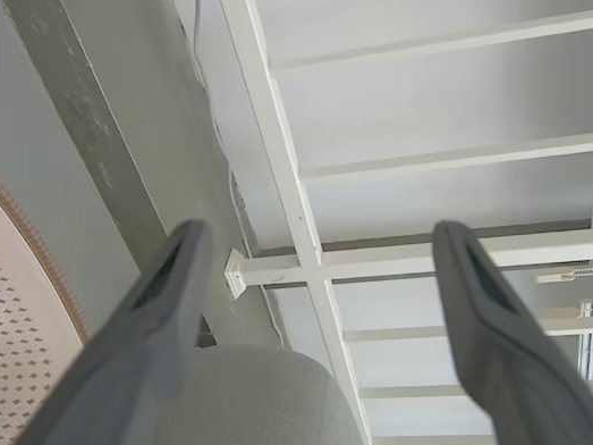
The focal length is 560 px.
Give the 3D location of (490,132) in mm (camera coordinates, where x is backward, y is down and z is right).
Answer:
(-1080, -180, 383)

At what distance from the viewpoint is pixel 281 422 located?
674mm

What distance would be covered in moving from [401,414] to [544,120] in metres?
0.742

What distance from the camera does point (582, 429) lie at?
0.063 m

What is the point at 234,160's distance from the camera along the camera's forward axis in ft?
3.740

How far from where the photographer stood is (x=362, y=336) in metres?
1.157

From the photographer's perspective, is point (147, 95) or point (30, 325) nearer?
point (30, 325)

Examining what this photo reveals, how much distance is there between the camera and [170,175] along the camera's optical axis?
0.875 m

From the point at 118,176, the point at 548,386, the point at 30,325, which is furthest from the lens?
the point at 118,176

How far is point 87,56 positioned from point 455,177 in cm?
73.9

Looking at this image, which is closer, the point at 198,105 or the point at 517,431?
the point at 517,431

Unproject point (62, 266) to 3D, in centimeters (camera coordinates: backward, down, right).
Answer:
(-71.8, 5.6, -30.4)

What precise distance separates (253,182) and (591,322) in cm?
72.6

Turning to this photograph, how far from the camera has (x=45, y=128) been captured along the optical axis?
2.343 ft

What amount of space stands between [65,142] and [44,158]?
0.050 m

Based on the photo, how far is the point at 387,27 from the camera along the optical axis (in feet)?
3.252

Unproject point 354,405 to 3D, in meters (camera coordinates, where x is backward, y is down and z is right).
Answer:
(-1.264, 0.416, 0.131)

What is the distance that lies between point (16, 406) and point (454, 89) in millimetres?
877

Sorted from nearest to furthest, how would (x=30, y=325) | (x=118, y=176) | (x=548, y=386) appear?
(x=548, y=386)
(x=30, y=325)
(x=118, y=176)

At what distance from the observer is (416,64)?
3.324 feet

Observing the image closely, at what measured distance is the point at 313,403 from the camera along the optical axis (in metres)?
0.715

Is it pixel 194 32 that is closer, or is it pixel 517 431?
pixel 517 431

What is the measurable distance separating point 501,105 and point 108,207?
736 millimetres
